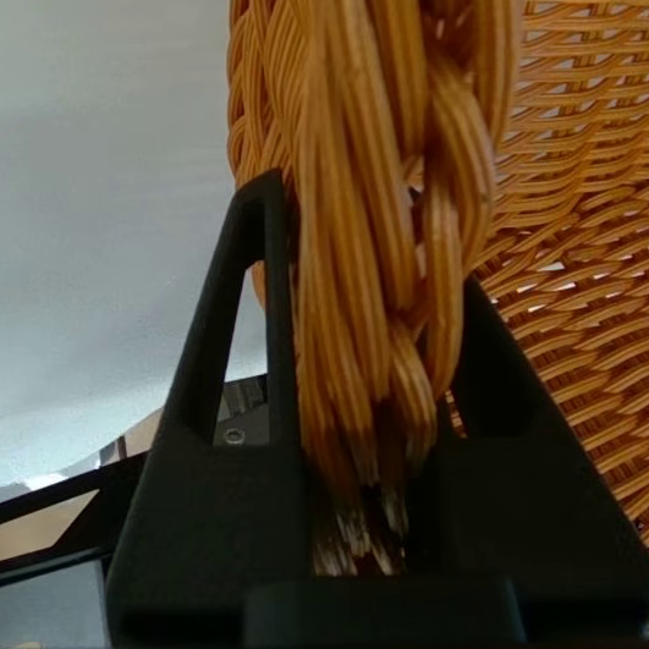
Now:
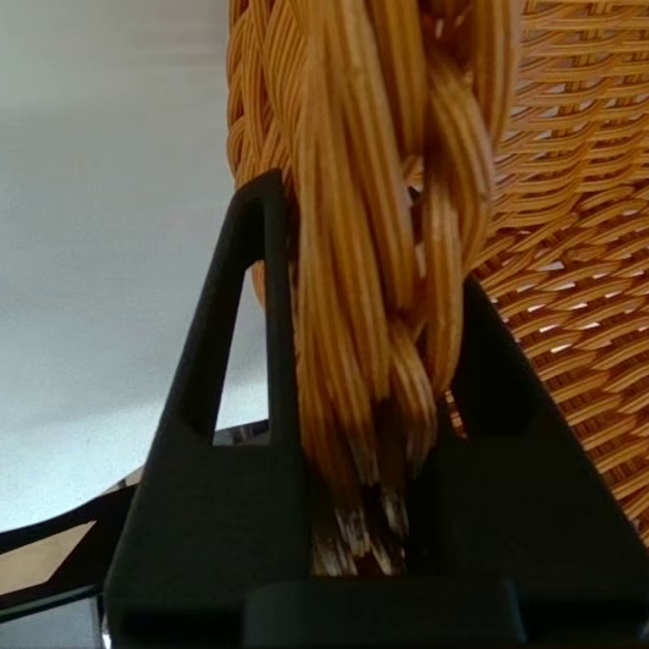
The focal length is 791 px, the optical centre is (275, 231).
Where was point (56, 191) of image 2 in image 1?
[55, 142]
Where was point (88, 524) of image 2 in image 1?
[92, 492]
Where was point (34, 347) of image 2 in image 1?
[37, 298]
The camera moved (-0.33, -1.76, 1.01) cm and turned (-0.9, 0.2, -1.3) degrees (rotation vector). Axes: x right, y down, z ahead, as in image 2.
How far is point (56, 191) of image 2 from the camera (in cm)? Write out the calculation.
Match in image 1: (55, 142)
Lens distortion: small
Without the rotation = (55, 142) rotated by (0.9, -0.2, 1.3) degrees = (54, 124)
Shift in y = 124 − 191 = -67 px
Pixels from centre = 124 − 231 = -107 px
Depth = (focal length × move down − pixels from centre × move ahead) ÷ shift = (791 × (-1.76) − (-107) × 1.01) ÷ (-67) = (-1392.16 − (-108.07)) ÷ (-67) = -1284.09 ÷ (-67) = 19.2 cm
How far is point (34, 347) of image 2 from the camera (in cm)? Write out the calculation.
Match in image 1: (37, 298)
Lens distortion: small
Without the rotation = (37, 298) rotated by (0.9, -0.2, 1.3) degrees = (33, 280)
Shift in y = 280 − 347 = -67 px
Pixels from centre = 280 − 231 = 49 px
Depth = (focal length × move down − pixels from centre × move ahead) ÷ shift = (791 × (-1.76) − 49 × 1.01) ÷ (-67) = (-1392.16 − 49.49) ÷ (-67) = -1441.65 ÷ (-67) = 21.5 cm
